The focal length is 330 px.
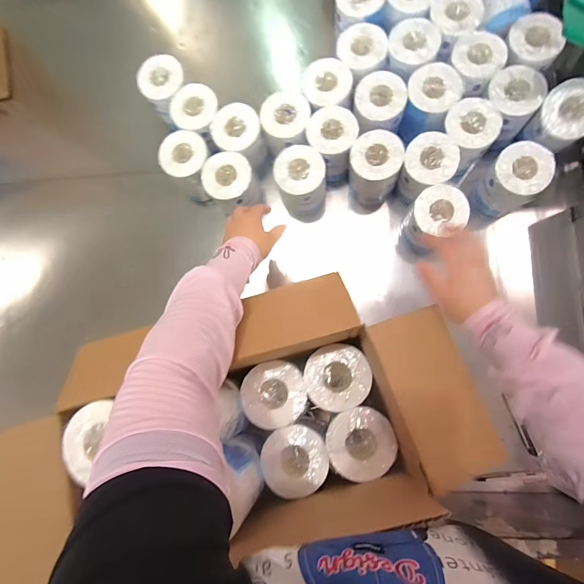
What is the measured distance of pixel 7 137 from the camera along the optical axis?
0.962m

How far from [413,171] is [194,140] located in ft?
1.439

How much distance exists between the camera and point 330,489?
43.5 centimetres

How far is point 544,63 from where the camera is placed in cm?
64.3

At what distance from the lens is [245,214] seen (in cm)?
53.2

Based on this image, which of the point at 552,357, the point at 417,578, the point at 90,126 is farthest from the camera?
the point at 90,126

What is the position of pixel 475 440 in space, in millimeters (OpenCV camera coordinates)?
(216, 175, 361)

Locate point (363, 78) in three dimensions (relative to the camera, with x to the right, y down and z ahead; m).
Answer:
(0.141, -0.410, 0.663)

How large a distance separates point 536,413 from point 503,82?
0.606 m

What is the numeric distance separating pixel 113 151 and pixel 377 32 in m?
0.934

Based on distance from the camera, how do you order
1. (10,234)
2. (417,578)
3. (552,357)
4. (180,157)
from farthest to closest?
(10,234), (180,157), (552,357), (417,578)

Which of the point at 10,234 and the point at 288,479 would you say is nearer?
the point at 288,479

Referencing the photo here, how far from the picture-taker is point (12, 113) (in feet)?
3.100

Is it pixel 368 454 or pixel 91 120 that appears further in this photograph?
pixel 91 120

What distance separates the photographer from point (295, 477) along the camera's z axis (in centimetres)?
44.6

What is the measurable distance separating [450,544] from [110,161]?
136.9cm

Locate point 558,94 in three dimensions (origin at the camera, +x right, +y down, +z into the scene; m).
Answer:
(0.479, -0.350, 0.599)

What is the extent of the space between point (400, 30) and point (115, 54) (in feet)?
3.035

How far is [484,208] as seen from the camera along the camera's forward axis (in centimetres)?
69.9

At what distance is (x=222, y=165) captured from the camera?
67.2 cm

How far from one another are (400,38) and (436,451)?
74.6cm

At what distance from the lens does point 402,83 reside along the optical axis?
0.650 m

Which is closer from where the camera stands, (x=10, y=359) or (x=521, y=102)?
(x=521, y=102)
